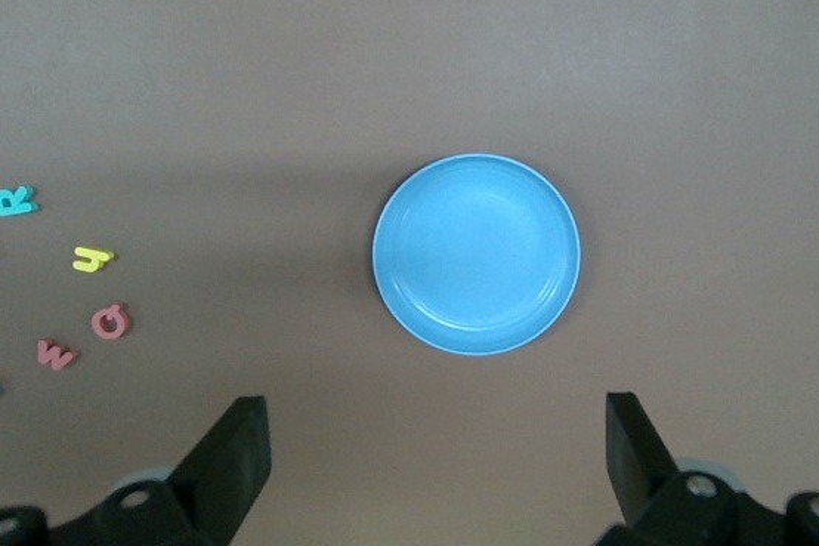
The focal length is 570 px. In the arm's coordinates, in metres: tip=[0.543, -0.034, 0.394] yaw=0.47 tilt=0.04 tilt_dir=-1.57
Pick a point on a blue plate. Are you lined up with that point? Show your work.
Blue plate: pixel (476, 256)
Spot straight below the gripper: (467, 195)
Gap right in the image ≈ 0.008 m
Gap up in the image ≈ -0.061 m
Image right, in the arm's axes = (cos(yaw), sin(yaw)) = (cos(0.47), sin(0.47)) = (0.892, 0.453)
Image up, in the arm's axes = (-sin(yaw), cos(yaw)) = (-0.453, 0.892)
Move = gap right * image right + gap up * image up = 0.008 * (0.892, 0.453) + (-0.061) * (-0.453, 0.892) = (0.035, -0.051) m
New position = tip + move = (0.543, -0.034) + (0.035, -0.051) = (0.578, -0.085) m
Length of the move = sqrt(0.035^2 + (-0.051)^2) = 0.062 m
Lined up (within 0.02 m)? 0.062 >= 0.02, so no
